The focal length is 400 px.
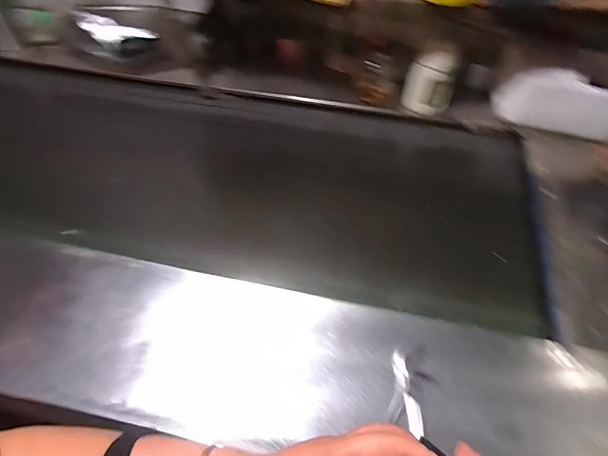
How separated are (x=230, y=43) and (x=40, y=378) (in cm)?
77.8

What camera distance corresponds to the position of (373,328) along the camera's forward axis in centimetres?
58.3

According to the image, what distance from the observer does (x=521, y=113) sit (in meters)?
0.857

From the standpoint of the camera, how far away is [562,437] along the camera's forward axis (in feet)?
1.639

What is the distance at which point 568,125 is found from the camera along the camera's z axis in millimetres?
847

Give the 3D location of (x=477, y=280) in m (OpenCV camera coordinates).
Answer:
(0.305, 0.093, 0.710)

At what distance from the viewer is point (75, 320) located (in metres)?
0.588

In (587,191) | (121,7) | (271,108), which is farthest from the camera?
(121,7)

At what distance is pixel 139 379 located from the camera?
1.819ft

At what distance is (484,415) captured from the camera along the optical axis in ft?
1.686

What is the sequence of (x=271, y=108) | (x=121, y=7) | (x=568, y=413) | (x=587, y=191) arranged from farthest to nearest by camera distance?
(x=121, y=7) → (x=271, y=108) → (x=587, y=191) → (x=568, y=413)

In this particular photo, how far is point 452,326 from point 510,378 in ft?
0.310

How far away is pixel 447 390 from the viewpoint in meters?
0.536

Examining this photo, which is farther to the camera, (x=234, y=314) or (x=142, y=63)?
(x=142, y=63)

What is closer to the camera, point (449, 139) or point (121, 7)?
point (449, 139)

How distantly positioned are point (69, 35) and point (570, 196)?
125.3 cm

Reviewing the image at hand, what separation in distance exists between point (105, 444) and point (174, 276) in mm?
318

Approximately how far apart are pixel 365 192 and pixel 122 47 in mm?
733

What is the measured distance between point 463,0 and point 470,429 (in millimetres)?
638

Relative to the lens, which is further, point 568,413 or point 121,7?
point 121,7

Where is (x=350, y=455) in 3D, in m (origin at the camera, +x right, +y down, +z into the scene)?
(0.034, 0.168, 0.299)

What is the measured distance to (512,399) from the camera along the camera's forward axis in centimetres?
52.0

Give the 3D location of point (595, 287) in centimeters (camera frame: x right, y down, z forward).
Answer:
(45.5, 9.3, 63.0)
